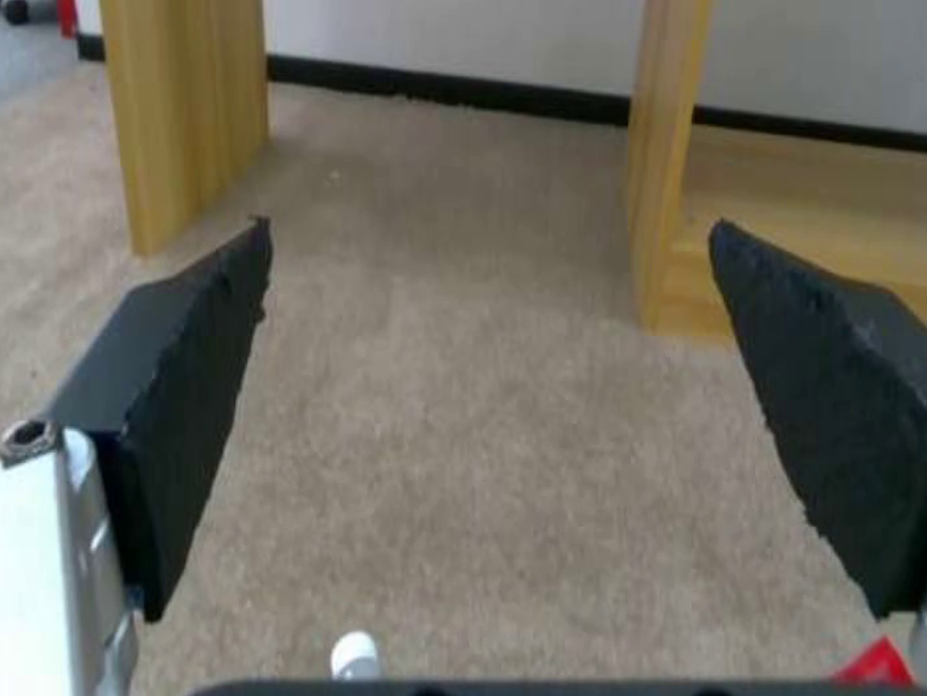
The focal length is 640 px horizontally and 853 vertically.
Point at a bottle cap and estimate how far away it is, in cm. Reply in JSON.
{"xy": [353, 656], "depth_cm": 42.5}
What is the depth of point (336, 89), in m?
1.39
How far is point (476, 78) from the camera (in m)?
1.33
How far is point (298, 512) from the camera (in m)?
0.56
